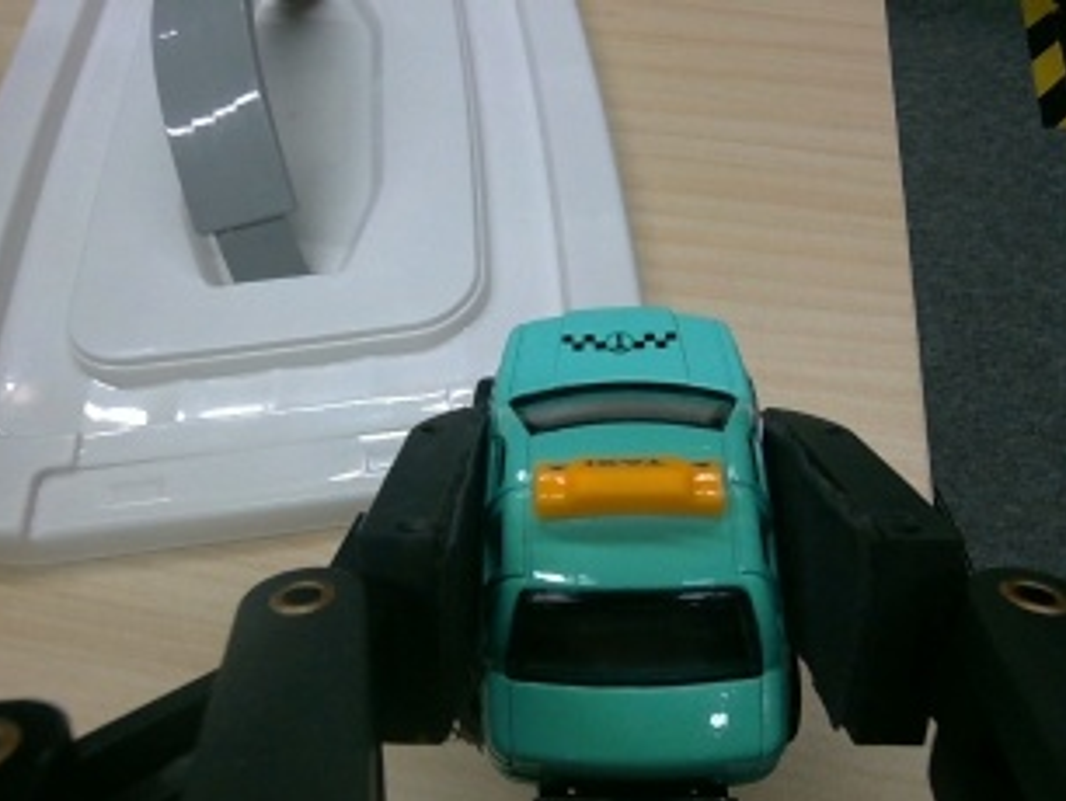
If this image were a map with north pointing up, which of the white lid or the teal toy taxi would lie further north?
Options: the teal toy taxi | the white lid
the white lid
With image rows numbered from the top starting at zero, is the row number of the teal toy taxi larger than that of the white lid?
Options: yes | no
yes
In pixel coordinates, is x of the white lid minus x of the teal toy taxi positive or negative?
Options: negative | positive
negative
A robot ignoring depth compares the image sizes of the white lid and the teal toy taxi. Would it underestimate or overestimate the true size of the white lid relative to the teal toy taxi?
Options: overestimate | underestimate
underestimate
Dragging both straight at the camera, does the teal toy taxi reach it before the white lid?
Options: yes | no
yes
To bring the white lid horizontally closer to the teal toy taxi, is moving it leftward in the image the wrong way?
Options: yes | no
yes
